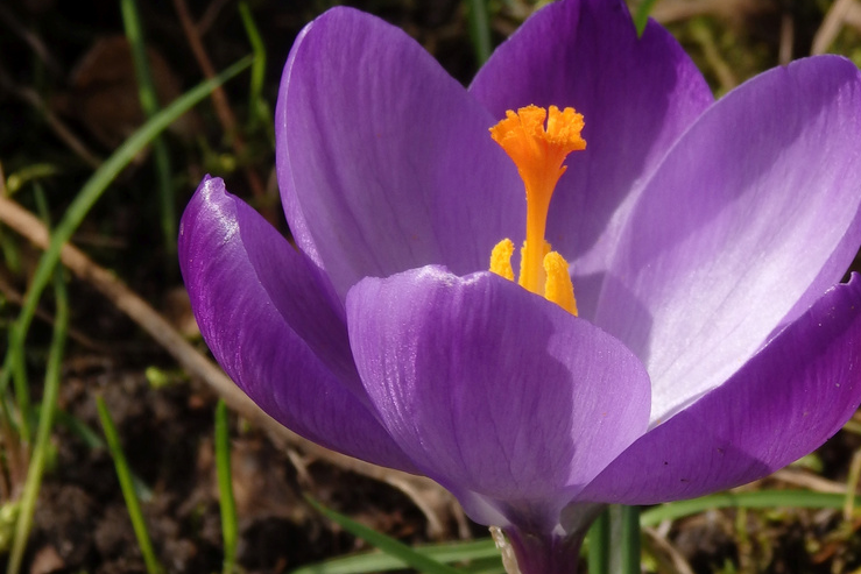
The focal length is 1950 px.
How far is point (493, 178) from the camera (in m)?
0.177
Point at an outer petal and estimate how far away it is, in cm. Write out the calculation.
Pixel: (745, 224)
Opposite edges: (653, 415), (855, 68)
Apparent size = √((855 - 653)² + (415 - 68)²) = 402 px
Real size ≈ 3.6 cm
Depth = focal length · real size / apparent size = 1950 · 3.6 / 402 = 17.5 cm
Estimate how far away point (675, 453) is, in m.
0.147
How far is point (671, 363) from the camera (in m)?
0.175
